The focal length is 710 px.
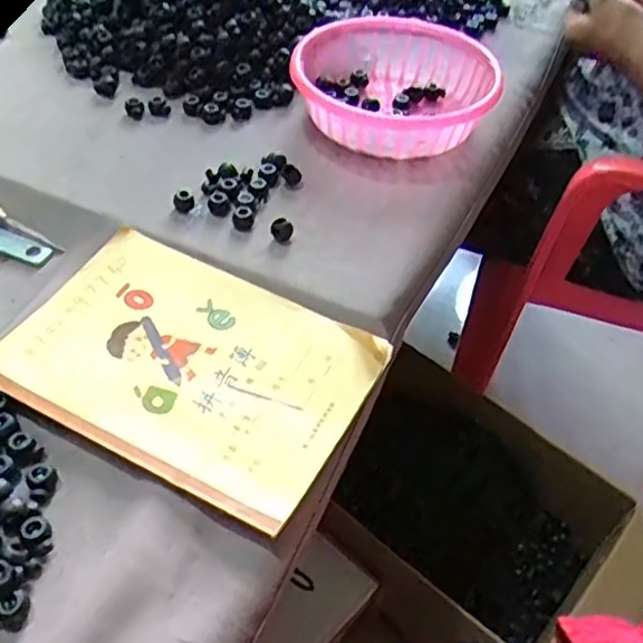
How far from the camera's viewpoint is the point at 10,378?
1.371ft

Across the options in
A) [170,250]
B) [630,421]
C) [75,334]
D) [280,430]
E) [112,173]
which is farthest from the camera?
[630,421]

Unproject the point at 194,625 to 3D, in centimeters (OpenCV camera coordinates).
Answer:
(-6.0, 14.4, 33.4)

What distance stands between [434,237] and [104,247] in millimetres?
232

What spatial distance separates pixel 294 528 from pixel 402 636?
19.78 inches

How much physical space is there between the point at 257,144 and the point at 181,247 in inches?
5.01

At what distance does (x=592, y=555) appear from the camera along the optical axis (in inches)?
32.96

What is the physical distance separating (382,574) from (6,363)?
1.585 feet

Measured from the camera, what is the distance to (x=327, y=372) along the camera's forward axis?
1.401ft

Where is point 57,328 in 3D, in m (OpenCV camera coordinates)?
(-0.165, 0.005, 0.446)

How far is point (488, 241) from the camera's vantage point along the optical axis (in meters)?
0.787

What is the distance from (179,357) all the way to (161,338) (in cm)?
2.1

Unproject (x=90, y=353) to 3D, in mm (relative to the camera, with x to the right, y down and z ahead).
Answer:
(-141, 20, 435)

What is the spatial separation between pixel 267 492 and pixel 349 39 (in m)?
0.446

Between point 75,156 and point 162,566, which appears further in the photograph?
point 75,156

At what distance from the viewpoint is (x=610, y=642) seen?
30.9 cm

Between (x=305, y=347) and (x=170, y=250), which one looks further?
(x=170, y=250)

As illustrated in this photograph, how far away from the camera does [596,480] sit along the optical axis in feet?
2.580

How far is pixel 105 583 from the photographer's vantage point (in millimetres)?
346

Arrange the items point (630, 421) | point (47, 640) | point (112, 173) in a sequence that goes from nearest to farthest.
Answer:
1. point (47, 640)
2. point (112, 173)
3. point (630, 421)

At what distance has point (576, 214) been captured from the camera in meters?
0.738

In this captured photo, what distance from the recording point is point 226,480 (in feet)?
1.235

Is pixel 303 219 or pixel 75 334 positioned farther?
pixel 303 219
